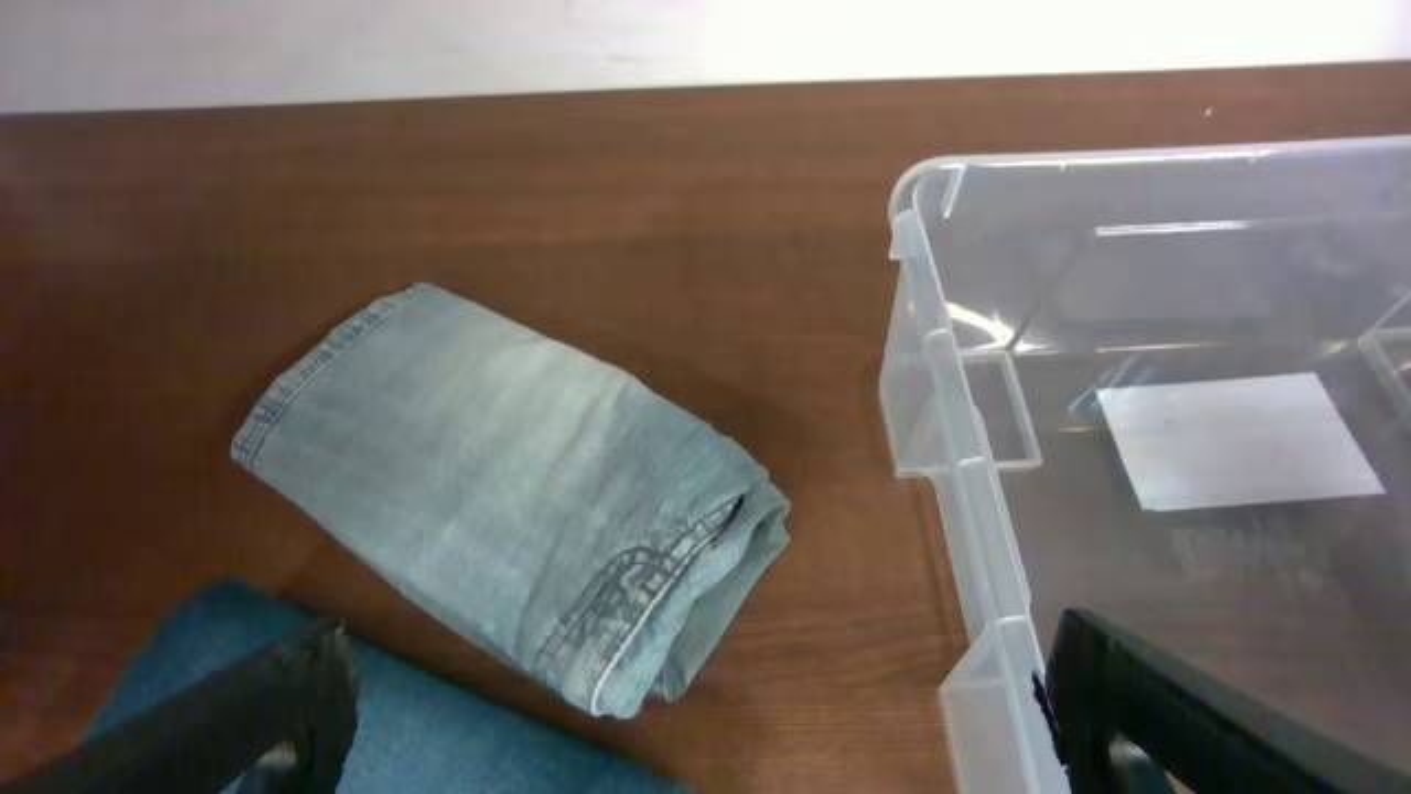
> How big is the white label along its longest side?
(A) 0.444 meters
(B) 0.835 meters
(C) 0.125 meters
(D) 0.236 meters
C
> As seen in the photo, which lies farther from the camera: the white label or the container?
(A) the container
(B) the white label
B
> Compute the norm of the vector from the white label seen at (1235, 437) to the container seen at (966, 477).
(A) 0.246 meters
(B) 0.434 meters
A
